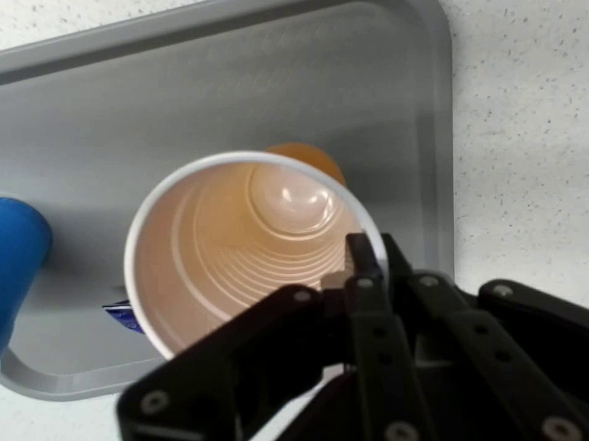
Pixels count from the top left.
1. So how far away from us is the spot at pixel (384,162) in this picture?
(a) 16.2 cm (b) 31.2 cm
(b) 31.2 cm
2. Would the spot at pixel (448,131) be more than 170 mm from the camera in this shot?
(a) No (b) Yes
(b) Yes
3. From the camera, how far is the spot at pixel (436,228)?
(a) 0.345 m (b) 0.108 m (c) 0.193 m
(a) 0.345 m
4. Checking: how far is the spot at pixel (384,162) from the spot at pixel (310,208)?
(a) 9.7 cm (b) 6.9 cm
(a) 9.7 cm
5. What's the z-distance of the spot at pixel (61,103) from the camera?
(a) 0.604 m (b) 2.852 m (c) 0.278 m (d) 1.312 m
(c) 0.278 m
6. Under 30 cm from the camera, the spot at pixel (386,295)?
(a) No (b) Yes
(b) Yes
